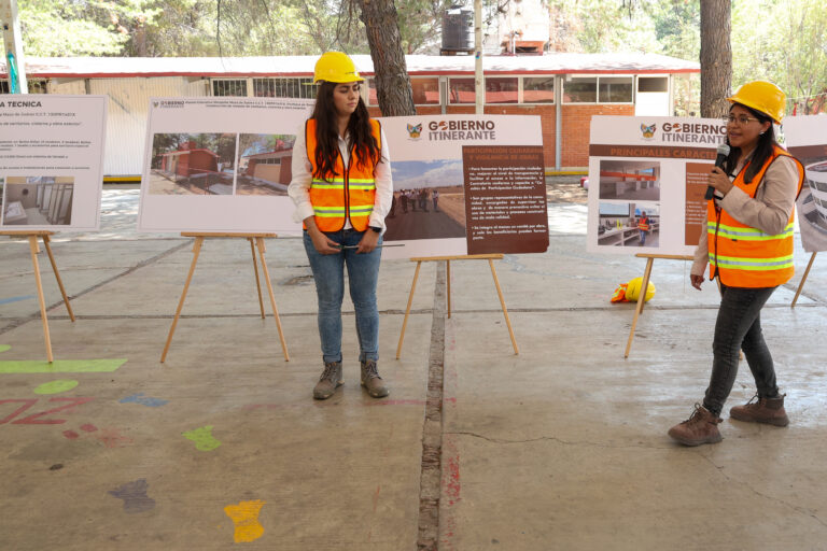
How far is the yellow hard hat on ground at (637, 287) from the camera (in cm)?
606.6
